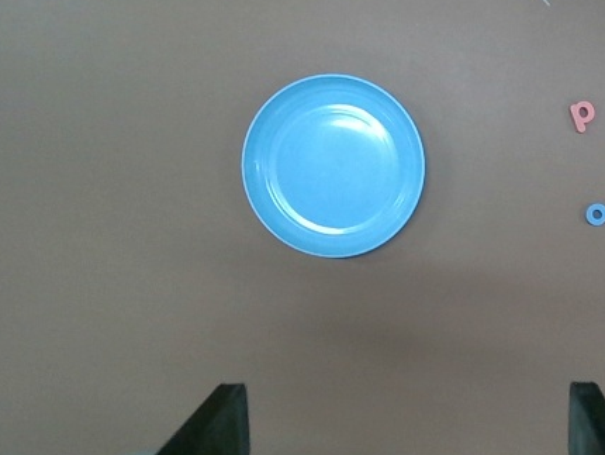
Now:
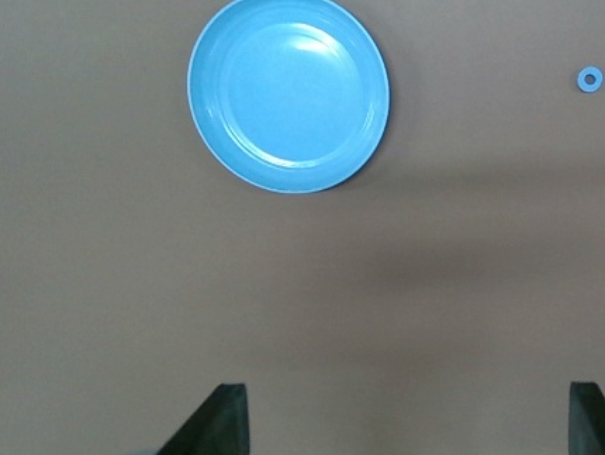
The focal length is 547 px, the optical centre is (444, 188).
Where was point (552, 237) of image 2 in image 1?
[535, 348]
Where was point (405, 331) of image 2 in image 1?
[379, 410]
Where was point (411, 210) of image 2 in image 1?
[413, 294]
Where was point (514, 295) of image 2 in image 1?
[489, 395]
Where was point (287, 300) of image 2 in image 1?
[275, 354]
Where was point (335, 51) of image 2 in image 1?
[383, 138]
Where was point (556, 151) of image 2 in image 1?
[555, 270]
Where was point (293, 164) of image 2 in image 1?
[318, 228]
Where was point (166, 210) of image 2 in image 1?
[187, 243]
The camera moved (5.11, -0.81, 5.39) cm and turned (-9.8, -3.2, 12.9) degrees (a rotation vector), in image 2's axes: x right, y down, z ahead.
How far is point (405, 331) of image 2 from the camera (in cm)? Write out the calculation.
Match in image 1: (379, 410)
Lens distortion: small
Without the rotation = (379, 410) rotated by (9.8, 3.2, -12.9) degrees = (450, 312)
Shift in x = 450 − 405 = 45 px
Pixels from centre = 450 − 444 = 6 px
Depth = (focal length × move right − pixels from centre × move ahead) / shift = (547 × 5.11 − 6 × 5.39) / 45 = (2795.17 − 32.34) / 45 = 2762.83 / 45 = 61.4 cm
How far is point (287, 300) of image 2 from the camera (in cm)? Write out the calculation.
Match in image 1: (275, 354)
Lens distortion: small
Without the rotation = (275, 354) rotated by (9.8, 3.2, -12.9) degrees = (343, 283)
Shift in x = 343 − 287 = 56 px
Pixels from centre = 343 − 444 = -101 px
Depth = (focal length × move right − pixels from centre × move ahead) / shift = (547 × 5.11 − (-101) × 5.39) / 56 = (2795.17 − (-544.39)) / 56 = 3339.56 / 56 = 59.6 cm
